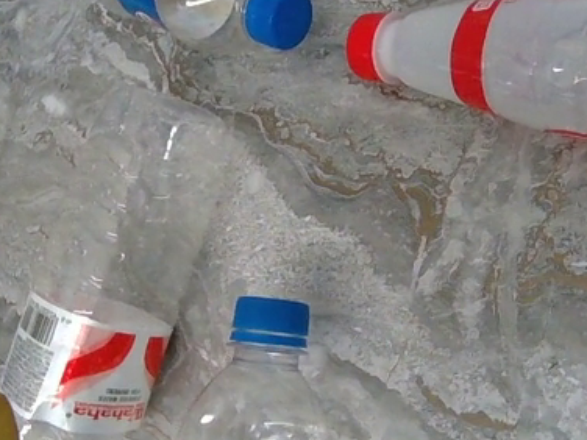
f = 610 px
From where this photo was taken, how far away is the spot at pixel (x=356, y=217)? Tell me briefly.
27.2 centimetres from the camera.
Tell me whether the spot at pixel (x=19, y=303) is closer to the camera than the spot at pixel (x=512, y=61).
no
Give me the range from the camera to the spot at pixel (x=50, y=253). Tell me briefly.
Around 28.5 centimetres.
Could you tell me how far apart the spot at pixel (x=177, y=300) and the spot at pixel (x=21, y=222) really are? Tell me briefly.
It comes to 17.2 centimetres.
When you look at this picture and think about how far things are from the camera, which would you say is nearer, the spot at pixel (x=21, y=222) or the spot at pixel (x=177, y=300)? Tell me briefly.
The spot at pixel (x=177, y=300) is closer to the camera.
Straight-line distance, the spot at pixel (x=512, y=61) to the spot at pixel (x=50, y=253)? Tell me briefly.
It's about 21.6 centimetres.
